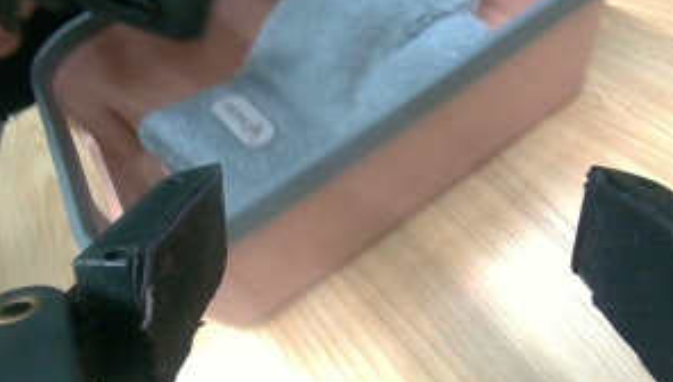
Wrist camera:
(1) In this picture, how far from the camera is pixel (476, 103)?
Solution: Maybe 21.5cm.
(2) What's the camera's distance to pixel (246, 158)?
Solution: The camera is 21.2cm from pixel (246, 158).
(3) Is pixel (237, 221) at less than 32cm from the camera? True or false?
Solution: true
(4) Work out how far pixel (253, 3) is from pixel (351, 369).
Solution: Straight line: 23.8cm.
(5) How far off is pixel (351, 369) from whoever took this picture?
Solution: 22.1cm.
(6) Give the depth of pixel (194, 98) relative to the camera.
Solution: 23.6cm.
